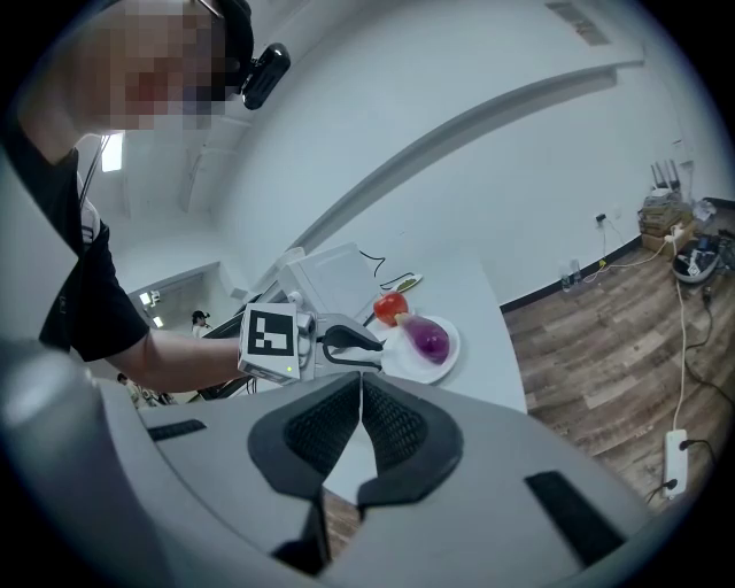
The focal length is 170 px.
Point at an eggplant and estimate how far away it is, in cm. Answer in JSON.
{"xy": [427, 339], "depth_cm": 21.1}
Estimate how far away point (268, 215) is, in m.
1.739
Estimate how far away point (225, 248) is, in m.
2.338
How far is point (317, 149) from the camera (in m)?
1.243
